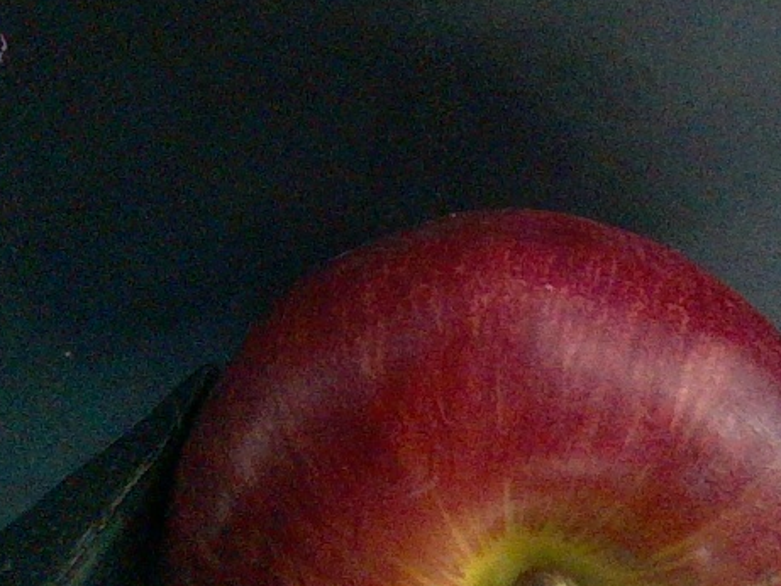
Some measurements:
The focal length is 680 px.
From the fingertips, the distance to the red apple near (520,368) comes to 4 centimeters.
